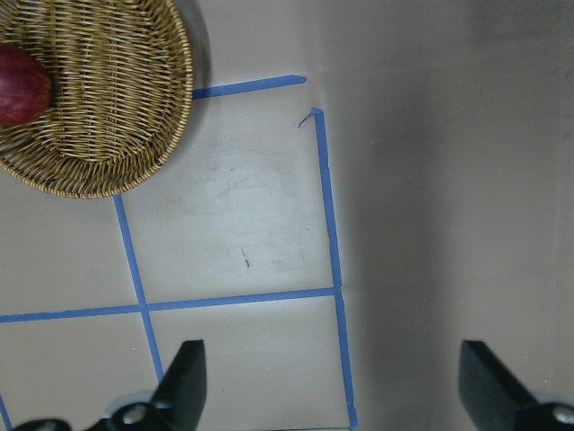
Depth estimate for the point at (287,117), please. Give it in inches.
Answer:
17.0 in
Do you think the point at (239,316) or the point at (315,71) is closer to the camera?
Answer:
the point at (315,71)
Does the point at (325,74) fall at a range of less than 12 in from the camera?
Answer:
no
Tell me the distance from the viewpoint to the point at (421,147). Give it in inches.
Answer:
16.9 in
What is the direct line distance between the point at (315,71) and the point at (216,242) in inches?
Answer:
8.4 in
